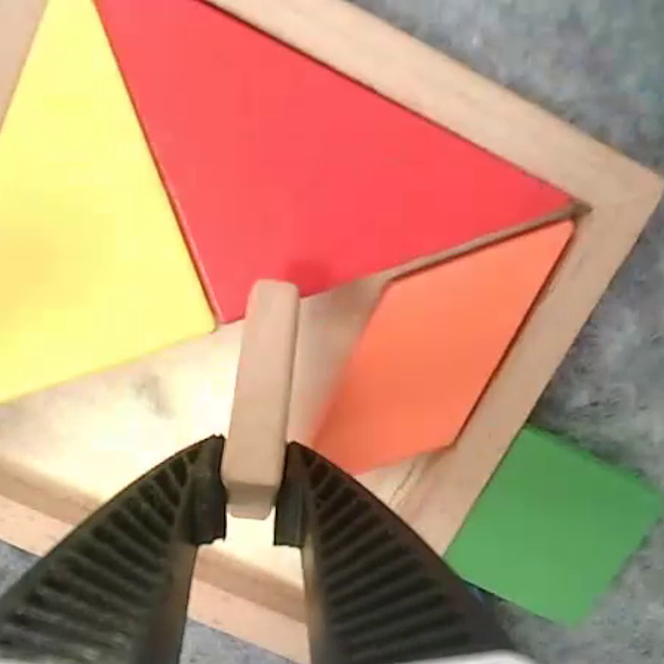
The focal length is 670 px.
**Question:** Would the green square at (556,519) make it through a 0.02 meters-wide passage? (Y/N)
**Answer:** N

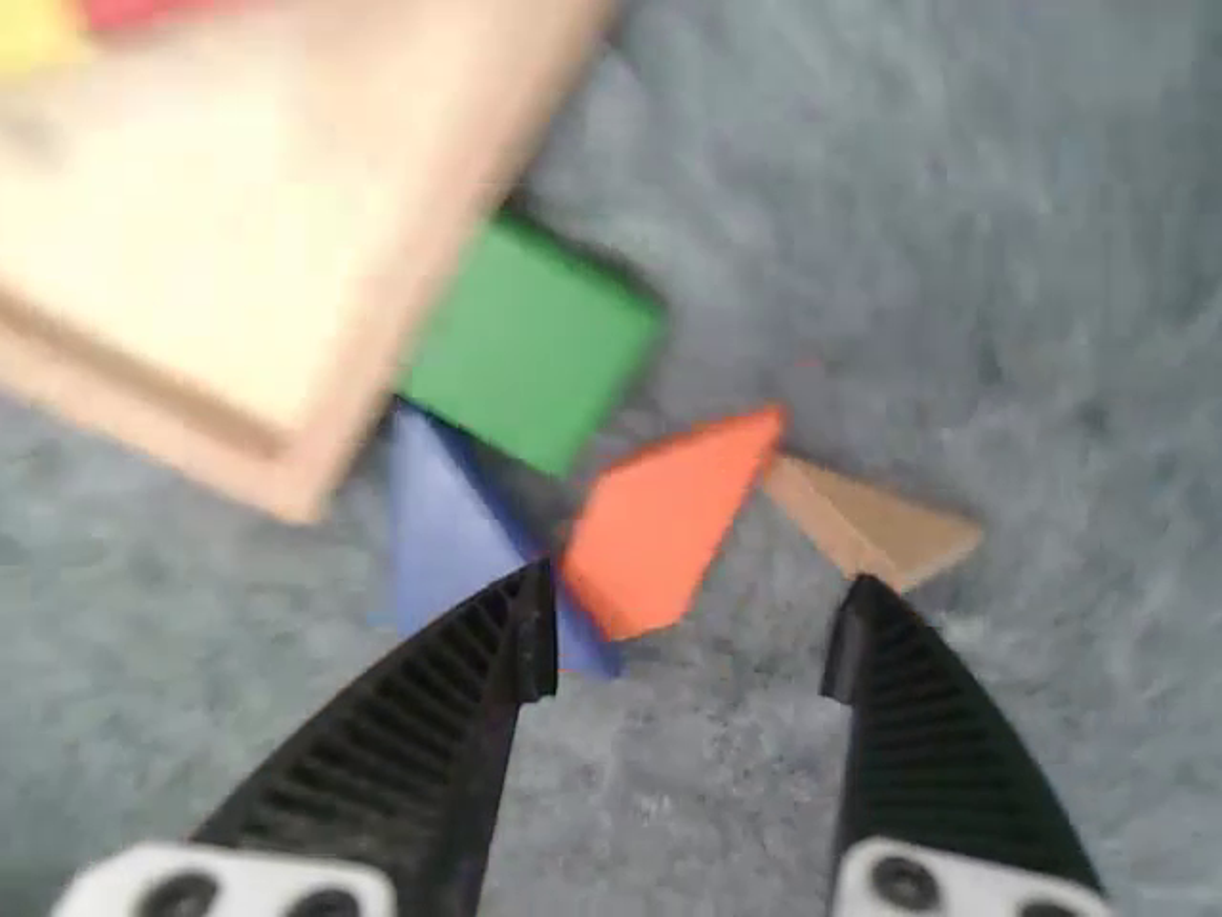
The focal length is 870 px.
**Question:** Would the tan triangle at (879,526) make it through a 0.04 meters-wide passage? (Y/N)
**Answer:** Y

